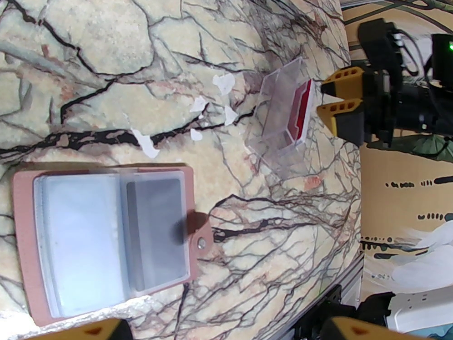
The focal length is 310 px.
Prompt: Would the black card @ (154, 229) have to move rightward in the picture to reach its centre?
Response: Yes

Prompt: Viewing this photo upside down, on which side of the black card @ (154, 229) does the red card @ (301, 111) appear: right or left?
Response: Left

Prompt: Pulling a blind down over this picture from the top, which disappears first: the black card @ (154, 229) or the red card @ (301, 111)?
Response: The red card

